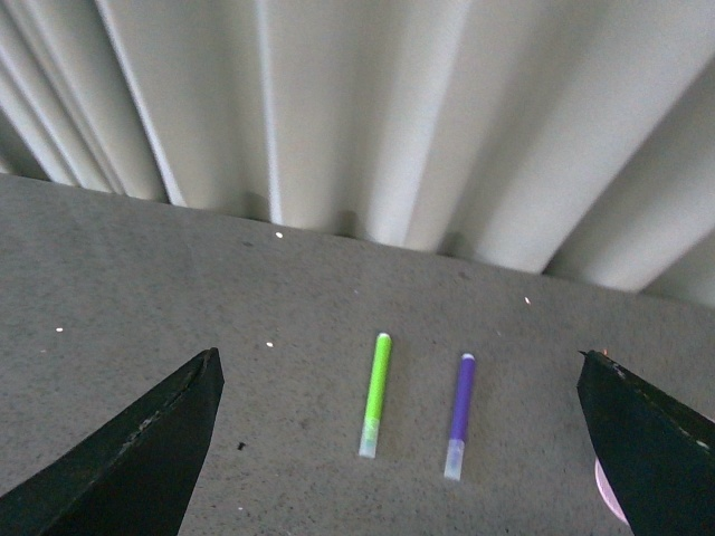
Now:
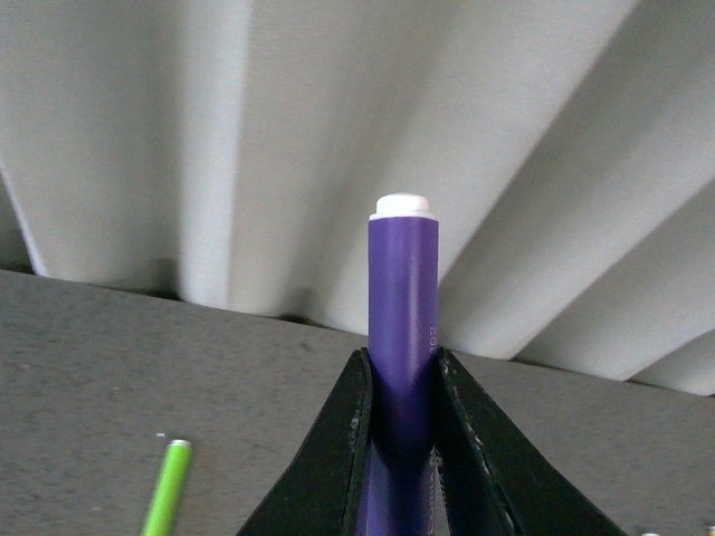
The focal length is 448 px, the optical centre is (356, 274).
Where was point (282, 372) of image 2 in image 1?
[446, 293]
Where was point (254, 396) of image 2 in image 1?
[428, 310]
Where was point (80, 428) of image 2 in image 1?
[321, 323]
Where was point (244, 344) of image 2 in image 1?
[417, 272]
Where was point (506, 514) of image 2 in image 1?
on the gripper
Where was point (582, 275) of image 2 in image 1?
out of view
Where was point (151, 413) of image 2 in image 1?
[361, 317]
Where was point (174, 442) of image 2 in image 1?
[381, 335]
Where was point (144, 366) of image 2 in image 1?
[352, 286]
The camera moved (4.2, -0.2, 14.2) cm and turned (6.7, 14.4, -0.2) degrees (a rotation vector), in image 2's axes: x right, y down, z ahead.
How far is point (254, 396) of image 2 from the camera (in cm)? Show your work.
Match in image 1: (428, 310)
Lens distortion: small
Without the rotation = (428, 310) rotated by (-6.7, -14.4, 0.2) degrees = (315, 363)
Disparity in x = 315 - 254 = 61 px
Pixels from centre = 315 - 356 = -41 px
Depth = (focal length * move right - pixels from centre * move ahead) / disparity = (448 * 4.2 - (-41) * 14.2) / 61 = (1881.6 - (-582.2)) / 61 = 2463.8 / 61 = 40.4 cm
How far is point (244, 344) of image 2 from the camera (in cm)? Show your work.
Match in image 1: (417, 272)
Lens distortion: small
Without the rotation = (417, 272) rotated by (-6.7, -14.4, 0.2) degrees = (304, 325)
Disparity in x = 304 - 244 = 60 px
Pixels from centre = 304 - 356 = -52 px
Depth = (focal length * move right - pixels from centre * move ahead) / disparity = (448 * 4.2 - (-52) * 14.2) / 60 = (1881.6 - (-738.4)) / 60 = 2620 / 60 = 43.7 cm
